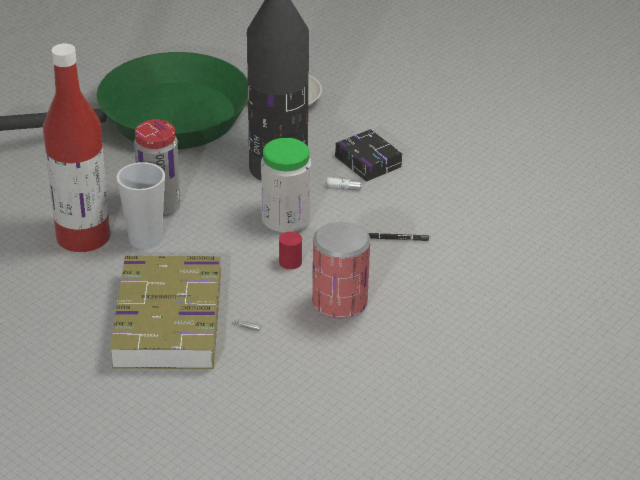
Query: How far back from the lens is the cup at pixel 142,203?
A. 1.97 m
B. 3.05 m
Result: A
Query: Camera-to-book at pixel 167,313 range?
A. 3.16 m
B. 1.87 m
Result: B
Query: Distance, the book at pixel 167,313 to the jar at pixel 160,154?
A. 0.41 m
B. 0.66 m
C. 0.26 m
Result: C
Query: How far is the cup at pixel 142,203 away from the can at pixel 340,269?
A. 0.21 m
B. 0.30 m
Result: B
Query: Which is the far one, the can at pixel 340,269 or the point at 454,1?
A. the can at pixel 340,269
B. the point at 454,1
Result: B
